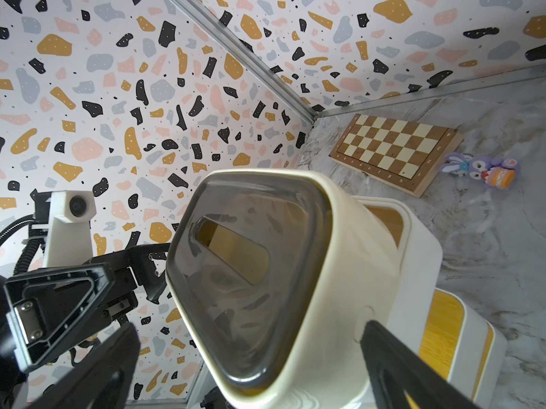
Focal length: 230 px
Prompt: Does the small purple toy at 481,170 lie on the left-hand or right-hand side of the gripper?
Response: Easy: right.

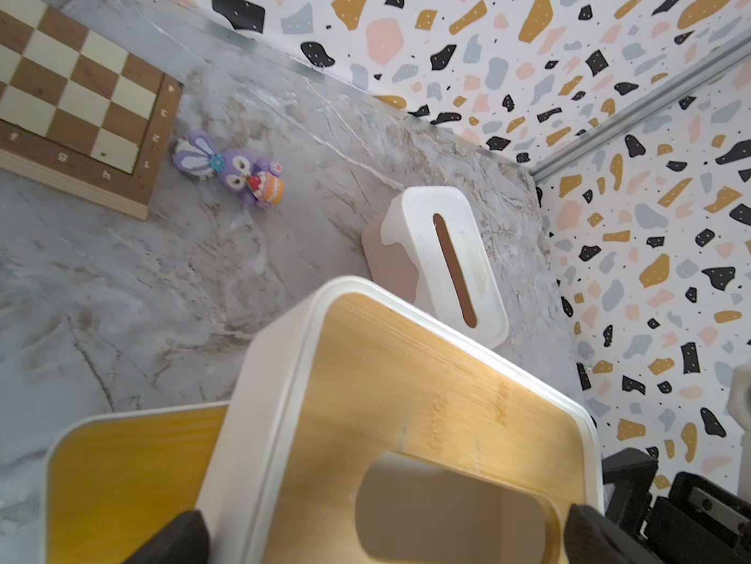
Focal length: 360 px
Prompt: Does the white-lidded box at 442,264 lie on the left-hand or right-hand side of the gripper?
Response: Easy: right.

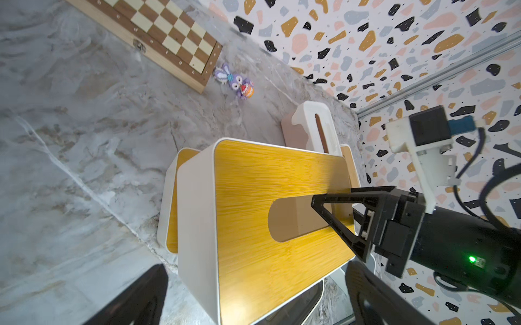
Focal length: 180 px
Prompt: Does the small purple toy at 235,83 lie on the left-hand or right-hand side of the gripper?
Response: Easy: left.

